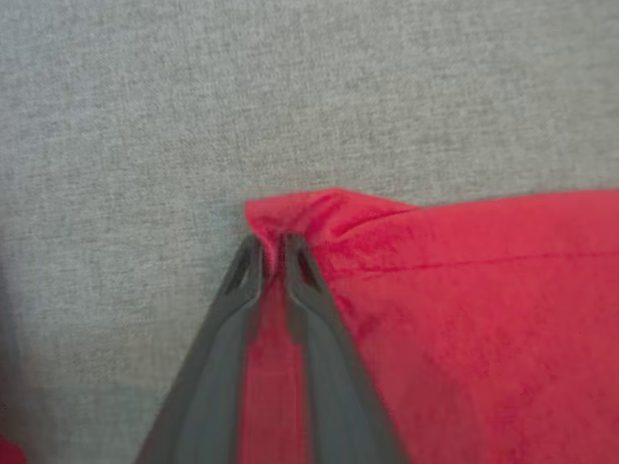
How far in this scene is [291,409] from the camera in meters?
0.095

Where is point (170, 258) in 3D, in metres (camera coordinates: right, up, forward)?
(-0.041, -0.008, 0.095)

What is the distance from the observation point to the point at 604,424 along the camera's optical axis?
0.101m

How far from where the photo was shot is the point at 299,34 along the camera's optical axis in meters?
0.096

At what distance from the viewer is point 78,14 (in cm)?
9.2

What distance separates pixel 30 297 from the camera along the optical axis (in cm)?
9.3

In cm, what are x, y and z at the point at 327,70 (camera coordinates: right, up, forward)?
(0.5, 4.7, 9.7)

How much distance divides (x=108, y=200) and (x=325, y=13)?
85 mm

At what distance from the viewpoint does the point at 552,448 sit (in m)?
0.099

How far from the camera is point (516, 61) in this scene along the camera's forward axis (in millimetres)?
101

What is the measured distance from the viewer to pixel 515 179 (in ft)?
0.331

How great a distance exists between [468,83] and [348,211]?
0.164 feet

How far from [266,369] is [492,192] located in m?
0.081

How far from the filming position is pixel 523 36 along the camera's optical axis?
101 mm

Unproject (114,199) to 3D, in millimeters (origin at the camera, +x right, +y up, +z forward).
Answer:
(-58, 10, 94)

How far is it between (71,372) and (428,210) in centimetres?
11.7

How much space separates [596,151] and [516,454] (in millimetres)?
88
